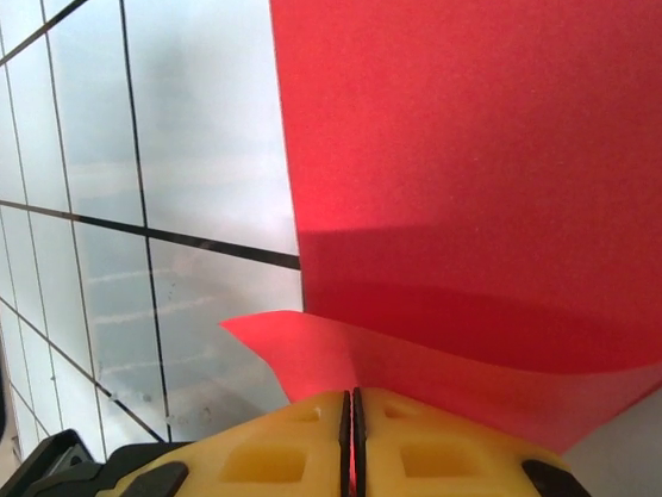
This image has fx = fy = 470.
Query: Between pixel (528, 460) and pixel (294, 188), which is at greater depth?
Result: Of the pair pixel (528, 460) and pixel (294, 188), the one farther out is pixel (294, 188).
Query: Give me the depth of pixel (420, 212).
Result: Looking through the camera, pixel (420, 212) is about 9.5 cm away.
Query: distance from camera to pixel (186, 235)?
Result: The picture puts pixel (186, 235) at a depth of 17.1 cm.
